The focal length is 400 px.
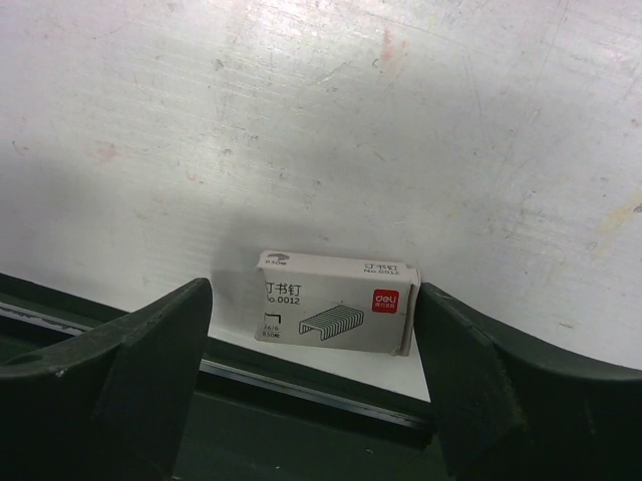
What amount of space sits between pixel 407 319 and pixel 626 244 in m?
0.080

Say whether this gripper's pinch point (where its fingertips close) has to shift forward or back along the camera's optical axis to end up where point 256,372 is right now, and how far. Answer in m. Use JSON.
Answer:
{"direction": "forward", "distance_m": 0.031}

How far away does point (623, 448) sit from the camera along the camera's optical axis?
0.052 meters

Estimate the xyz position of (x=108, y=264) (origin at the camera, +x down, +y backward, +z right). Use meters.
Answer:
(0.010, -0.158, -0.084)

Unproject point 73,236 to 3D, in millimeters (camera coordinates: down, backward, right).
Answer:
(-1, -154, -97)

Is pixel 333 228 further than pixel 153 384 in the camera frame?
Yes

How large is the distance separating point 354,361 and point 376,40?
0.398 ft

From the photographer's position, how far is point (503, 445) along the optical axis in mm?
77

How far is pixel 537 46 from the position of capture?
0.374ft

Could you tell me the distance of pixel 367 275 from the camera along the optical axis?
0.134m

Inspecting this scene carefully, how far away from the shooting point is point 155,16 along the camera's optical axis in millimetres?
120

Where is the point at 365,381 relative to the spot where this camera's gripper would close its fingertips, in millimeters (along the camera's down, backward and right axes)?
(43, -21, 23)

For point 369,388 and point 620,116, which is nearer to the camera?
point 620,116

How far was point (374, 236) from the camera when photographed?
14.3 cm

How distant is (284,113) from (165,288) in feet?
0.281

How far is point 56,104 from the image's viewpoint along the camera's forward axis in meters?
0.133

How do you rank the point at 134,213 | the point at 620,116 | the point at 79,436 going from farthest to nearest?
the point at 134,213, the point at 620,116, the point at 79,436

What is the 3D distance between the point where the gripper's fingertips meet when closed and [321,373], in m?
0.047

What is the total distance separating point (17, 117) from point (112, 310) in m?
0.081

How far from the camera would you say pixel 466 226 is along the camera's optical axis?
13.8cm

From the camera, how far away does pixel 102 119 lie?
0.134 m

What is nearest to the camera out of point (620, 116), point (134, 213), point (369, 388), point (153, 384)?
point (153, 384)

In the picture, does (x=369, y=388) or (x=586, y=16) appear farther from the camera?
(x=369, y=388)

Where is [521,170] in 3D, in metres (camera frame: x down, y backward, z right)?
(-0.022, -0.129, 0.066)

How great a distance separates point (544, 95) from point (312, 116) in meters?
0.071

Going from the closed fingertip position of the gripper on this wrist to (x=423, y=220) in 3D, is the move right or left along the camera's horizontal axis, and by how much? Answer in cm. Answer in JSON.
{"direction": "right", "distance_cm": 4.0}

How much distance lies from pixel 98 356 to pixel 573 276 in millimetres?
151
